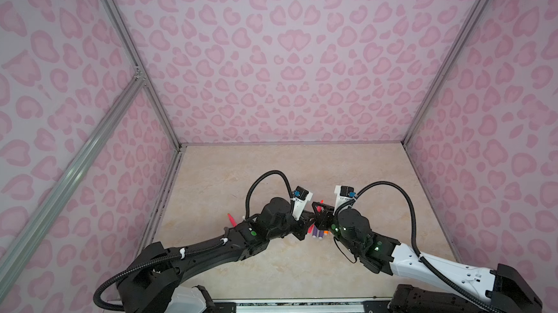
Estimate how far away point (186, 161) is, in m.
1.185
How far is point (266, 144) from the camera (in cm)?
124.6
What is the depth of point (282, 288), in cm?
80.5
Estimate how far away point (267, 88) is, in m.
1.034
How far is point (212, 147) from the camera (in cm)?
122.6
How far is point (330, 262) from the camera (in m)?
0.858
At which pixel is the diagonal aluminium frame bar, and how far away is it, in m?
(133, 88), 0.871 m
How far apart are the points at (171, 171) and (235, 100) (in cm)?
46.8
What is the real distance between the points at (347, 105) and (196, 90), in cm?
67.2
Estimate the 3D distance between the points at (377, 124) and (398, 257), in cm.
79.0
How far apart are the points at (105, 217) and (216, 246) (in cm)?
50.2
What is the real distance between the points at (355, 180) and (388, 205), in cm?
17.0
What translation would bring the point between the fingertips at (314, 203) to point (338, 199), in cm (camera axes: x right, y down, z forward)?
5.6, -2.9, -8.9
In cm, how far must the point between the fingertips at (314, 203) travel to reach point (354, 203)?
14.8
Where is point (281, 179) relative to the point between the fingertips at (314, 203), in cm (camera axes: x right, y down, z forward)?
-10.9, -8.9, -13.7
